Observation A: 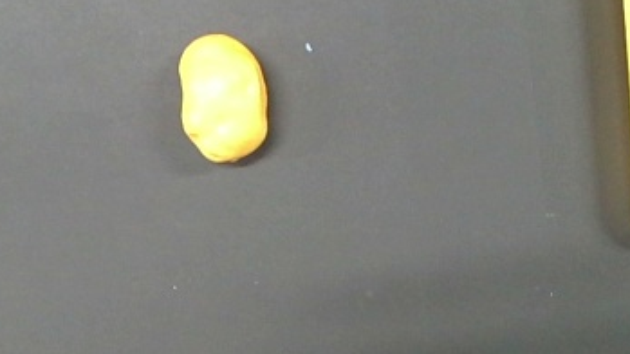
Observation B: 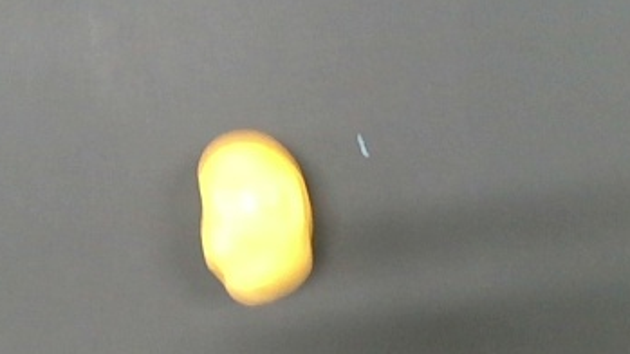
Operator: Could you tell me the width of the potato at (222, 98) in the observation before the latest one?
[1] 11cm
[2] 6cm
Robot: 2
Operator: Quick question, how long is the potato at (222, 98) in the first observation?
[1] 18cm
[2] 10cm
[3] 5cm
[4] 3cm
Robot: 2
